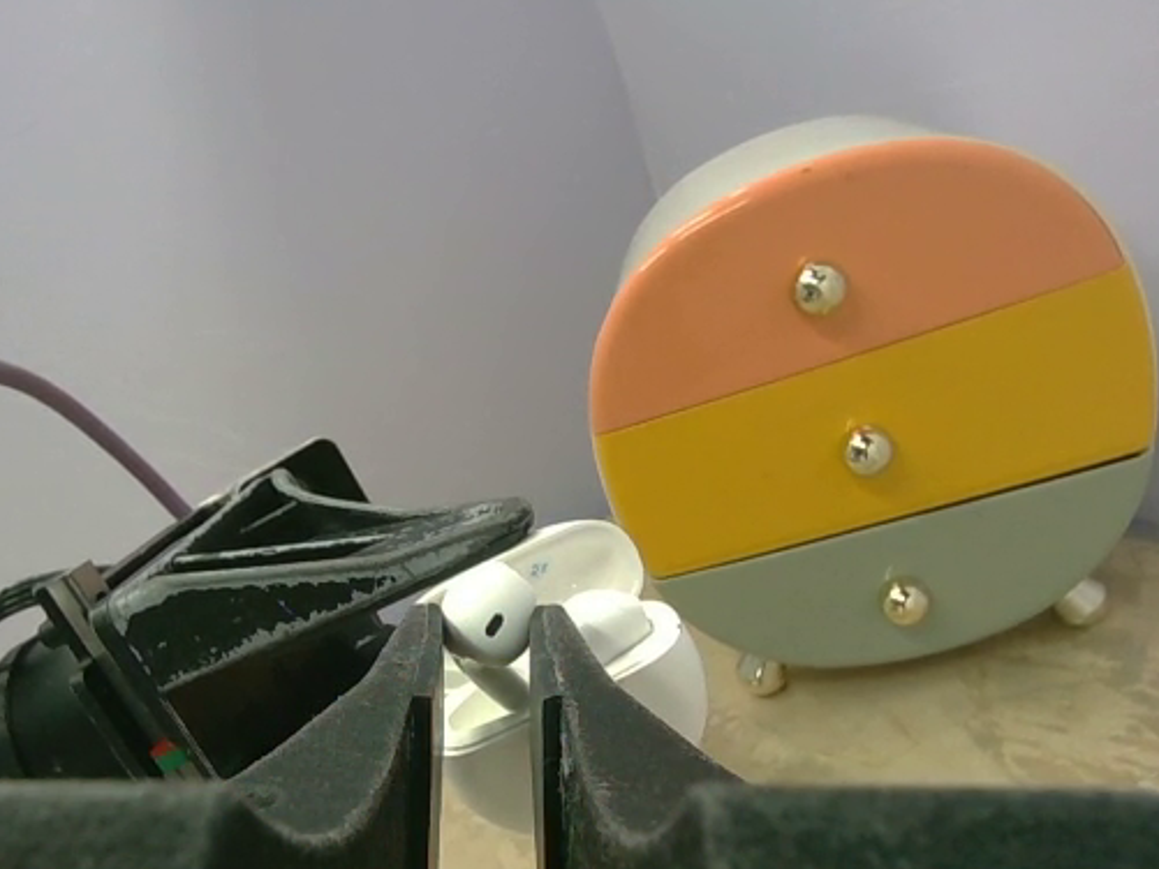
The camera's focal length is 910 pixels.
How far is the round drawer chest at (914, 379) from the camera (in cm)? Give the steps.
Physical size ≈ 22.5 cm
Edges: (594, 450), (1148, 328)
Size in pixels = √((1148 − 594)² + (450 − 328)²) = 567 px
Depth = focal length × physical size ÷ size in pixels = 910 × 22.5 ÷ 567 = 36.1 cm
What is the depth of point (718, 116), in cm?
64.0
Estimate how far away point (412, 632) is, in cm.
12.8
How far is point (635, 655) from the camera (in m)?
0.150
